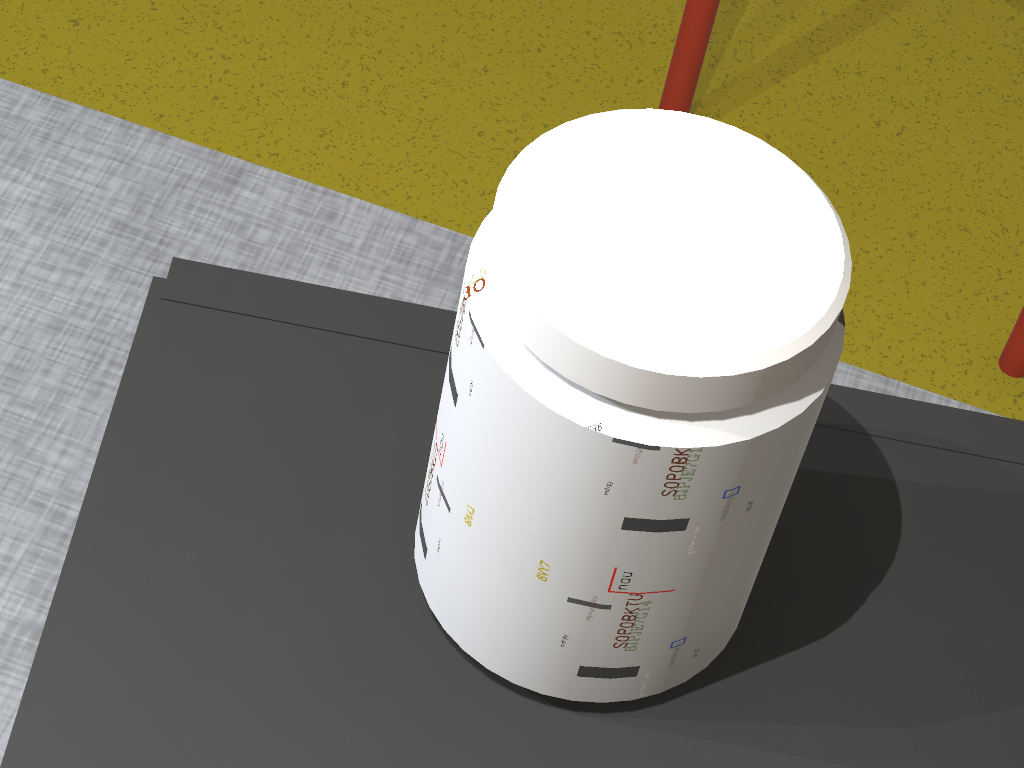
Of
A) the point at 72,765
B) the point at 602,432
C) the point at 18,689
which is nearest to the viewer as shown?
the point at 602,432

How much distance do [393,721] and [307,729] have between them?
0.020 m

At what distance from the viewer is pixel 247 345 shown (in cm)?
59.9

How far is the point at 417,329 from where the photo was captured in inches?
24.01

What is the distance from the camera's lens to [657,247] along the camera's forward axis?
0.474 metres

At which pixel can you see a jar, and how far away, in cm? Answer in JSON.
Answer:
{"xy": [627, 400], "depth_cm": 46.3}

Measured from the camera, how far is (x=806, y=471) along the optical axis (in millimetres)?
599

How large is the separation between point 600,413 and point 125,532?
0.471 feet

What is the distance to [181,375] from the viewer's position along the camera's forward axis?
0.590 metres

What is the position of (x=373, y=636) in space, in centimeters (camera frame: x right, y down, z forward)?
(-3.2, 5.8, 54.9)

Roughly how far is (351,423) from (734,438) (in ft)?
0.473

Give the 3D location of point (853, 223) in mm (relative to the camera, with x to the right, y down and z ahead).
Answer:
(306, -144, 2135)

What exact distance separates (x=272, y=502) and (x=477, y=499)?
81 mm

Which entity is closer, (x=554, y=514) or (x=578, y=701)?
(x=554, y=514)

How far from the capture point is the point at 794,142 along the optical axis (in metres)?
2.192

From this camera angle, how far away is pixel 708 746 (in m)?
0.543

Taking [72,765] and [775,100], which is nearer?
[72,765]

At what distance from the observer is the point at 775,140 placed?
2190mm
